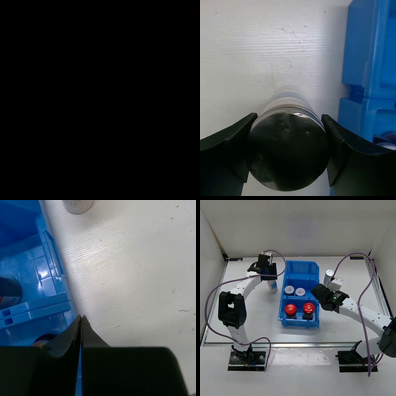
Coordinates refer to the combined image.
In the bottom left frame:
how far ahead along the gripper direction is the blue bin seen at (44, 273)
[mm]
About 148 mm
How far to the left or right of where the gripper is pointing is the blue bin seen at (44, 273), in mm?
Left: 77 mm
